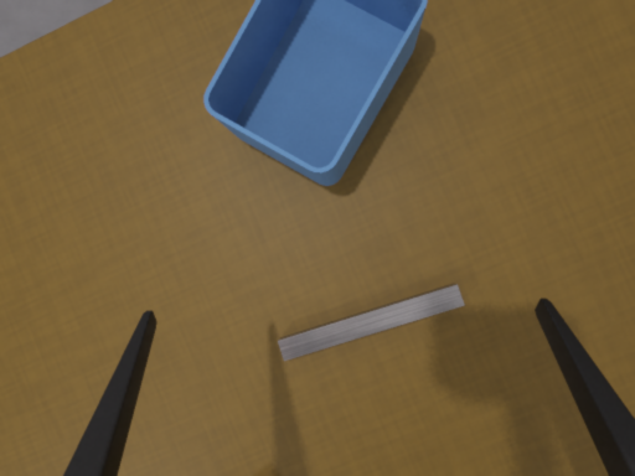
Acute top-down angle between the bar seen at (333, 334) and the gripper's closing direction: 17°
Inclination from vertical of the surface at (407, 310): 90°
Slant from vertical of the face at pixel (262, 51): 0°
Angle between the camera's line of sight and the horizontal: 85°
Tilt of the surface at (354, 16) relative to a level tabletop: 0°
